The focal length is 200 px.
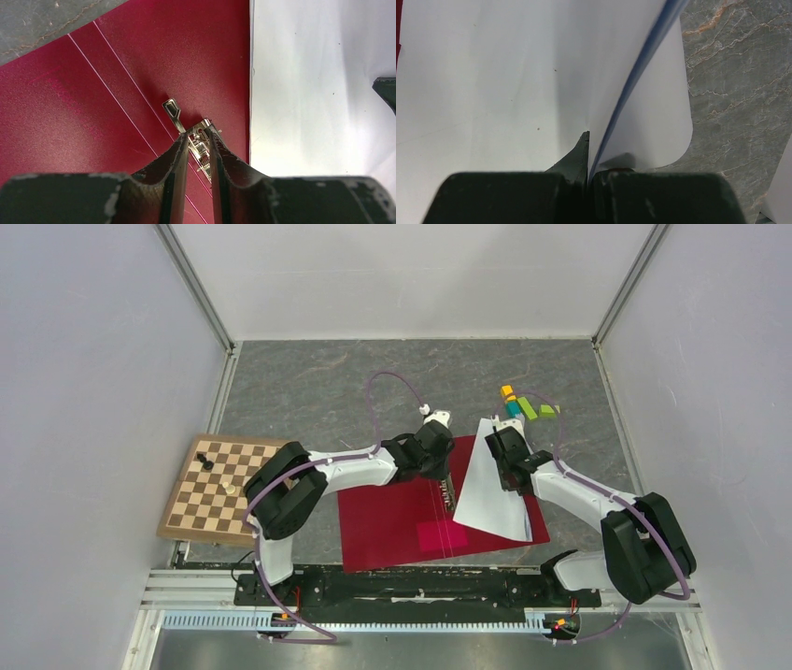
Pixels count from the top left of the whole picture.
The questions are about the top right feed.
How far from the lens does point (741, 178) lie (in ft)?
0.893

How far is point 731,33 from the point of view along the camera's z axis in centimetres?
19.2

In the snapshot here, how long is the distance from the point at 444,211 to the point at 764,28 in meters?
0.279

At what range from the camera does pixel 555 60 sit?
13.9 cm

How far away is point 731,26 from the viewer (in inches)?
7.45

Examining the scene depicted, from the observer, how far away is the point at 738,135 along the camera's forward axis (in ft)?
0.793

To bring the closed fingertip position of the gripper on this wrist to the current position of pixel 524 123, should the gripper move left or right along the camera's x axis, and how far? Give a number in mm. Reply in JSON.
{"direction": "left", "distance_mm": 52}

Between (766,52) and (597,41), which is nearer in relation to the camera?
(597,41)

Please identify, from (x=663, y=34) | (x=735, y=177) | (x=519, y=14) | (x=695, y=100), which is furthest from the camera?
(x=735, y=177)

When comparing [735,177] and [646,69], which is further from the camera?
[735,177]

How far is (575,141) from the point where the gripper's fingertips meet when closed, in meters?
0.025

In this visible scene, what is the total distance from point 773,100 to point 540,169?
0.915 feet

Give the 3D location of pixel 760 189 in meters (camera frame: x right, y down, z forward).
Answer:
(0.247, 0.113, 0.295)

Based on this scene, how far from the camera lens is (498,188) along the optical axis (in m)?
0.032

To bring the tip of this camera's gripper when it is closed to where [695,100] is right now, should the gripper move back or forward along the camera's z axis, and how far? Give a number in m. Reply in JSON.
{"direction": "forward", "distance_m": 0.055}

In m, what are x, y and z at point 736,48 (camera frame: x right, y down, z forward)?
(0.144, -0.065, 0.199)

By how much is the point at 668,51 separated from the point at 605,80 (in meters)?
0.054

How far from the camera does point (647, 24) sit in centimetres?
14.1

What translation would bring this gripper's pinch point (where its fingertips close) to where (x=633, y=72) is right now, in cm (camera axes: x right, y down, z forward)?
(3.2, -4.7, 0.2)

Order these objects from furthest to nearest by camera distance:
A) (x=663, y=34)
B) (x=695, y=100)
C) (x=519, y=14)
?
(x=695, y=100) → (x=663, y=34) → (x=519, y=14)

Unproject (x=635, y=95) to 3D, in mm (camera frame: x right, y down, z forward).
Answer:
(32, -13, 153)

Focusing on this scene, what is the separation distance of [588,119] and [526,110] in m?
0.047

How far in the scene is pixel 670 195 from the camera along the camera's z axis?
31 millimetres

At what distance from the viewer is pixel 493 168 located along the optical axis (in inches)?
6.38

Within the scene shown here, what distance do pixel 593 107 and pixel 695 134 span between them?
0.132 meters
